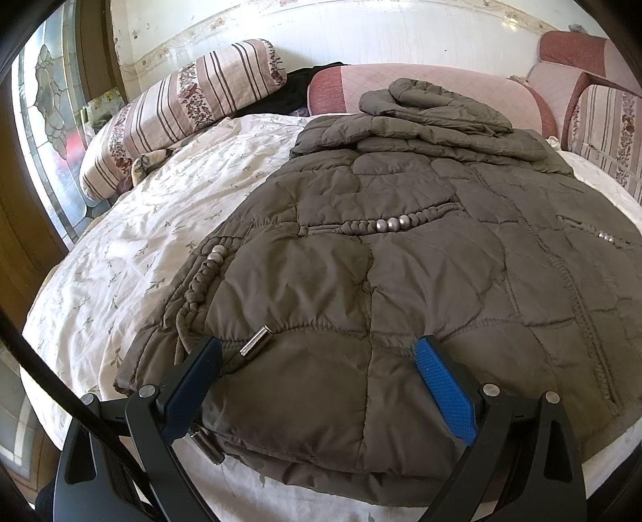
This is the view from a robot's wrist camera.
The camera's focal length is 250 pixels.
<question>Which sits in front relative to the camera, pixel (256, 302) or pixel (207, 429)? Answer in a sentence.</question>
<answer>The closer one is pixel (207, 429).</answer>
<question>Which sits in front relative to the camera, pixel (276, 270) or pixel (150, 370)? Answer in a sentence.</question>
<answer>The closer one is pixel (150, 370).</answer>
<question>Which sits in front relative to the camera, pixel (405, 141) or pixel (437, 391)? Answer in a sentence.</question>
<answer>The closer one is pixel (437, 391).</answer>
<question>distance camera pixel (447, 448)
Report lengths in mm. A rough figure will do. Tell me briefly.</question>
<answer>Approximately 67 millimeters.</answer>
<question>What's the length of the vector from pixel (405, 141) to pixel (437, 391)? Report lengths in mm. A rough figure will do. Tell me briefly.</question>
<answer>approx 310 millimeters</answer>
<question>How far do you reckon pixel (207, 429) is from pixel (447, 448)? Report lengths in mm. A rough figure will do. Tell me briefly.</question>
<answer>Best guess: 100 millimeters.</answer>
